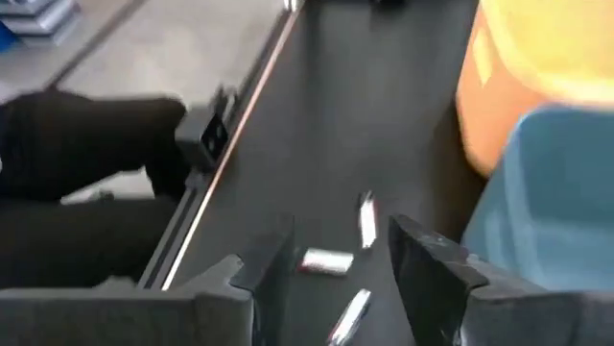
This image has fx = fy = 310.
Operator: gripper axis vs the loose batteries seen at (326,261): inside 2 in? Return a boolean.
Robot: False
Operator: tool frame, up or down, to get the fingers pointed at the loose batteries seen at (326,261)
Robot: Down
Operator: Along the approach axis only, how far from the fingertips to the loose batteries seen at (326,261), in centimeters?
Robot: 12 cm
